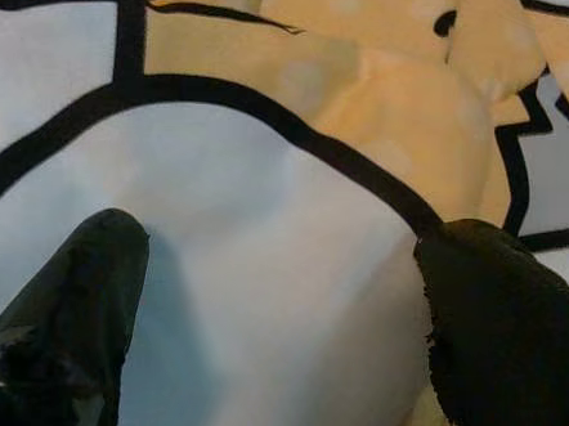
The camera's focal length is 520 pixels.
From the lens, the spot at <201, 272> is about 108 millimetres away.
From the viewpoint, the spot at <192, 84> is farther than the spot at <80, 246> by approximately 35 millimetres.
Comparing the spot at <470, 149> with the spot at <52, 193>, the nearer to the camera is the spot at <52, 193>.
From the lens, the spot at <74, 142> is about 104 millimetres away.
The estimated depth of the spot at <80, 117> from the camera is 106 millimetres.
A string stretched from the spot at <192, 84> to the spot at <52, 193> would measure 39 millimetres.
